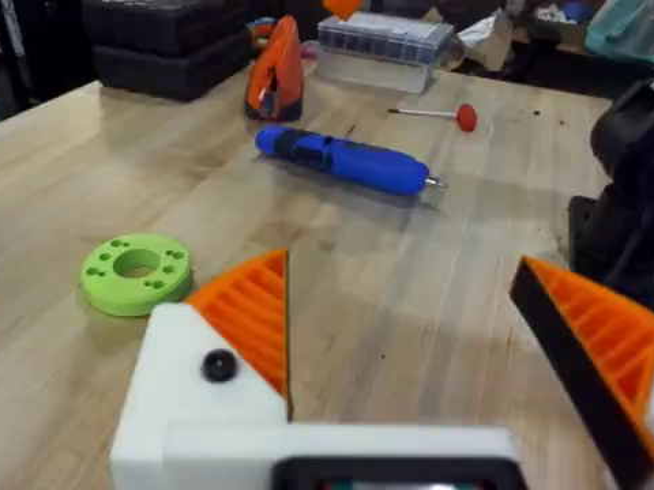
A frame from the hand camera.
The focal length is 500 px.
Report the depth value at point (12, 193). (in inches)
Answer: It's roughly 19.4 in from the lens.
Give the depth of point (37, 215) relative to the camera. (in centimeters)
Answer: It's 46.6 cm away.
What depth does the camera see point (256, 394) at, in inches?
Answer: It's about 4.8 in away.
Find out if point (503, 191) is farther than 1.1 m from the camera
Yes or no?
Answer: no
